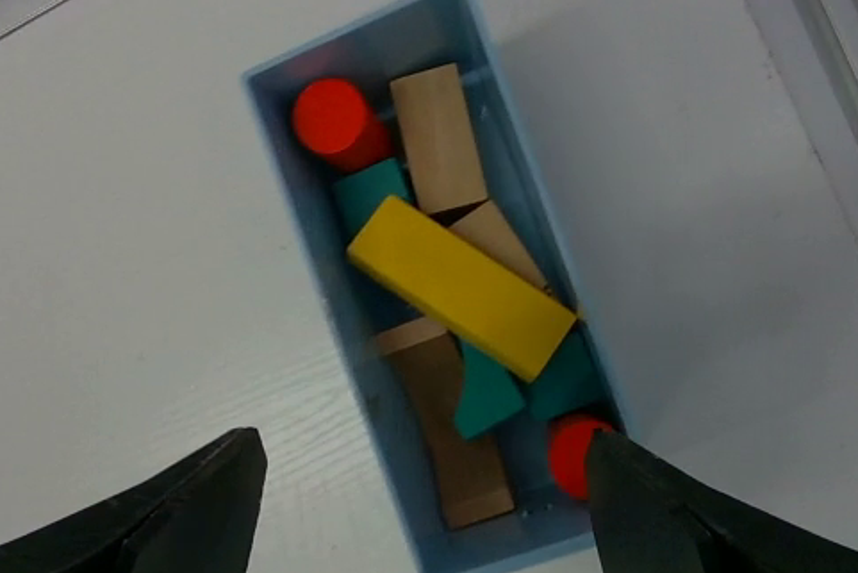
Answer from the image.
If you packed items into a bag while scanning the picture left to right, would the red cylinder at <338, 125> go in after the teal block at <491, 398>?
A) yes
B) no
B
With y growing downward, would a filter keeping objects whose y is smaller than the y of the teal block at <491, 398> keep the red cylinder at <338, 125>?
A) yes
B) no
A
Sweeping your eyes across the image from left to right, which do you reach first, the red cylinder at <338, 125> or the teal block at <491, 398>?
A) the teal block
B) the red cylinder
B
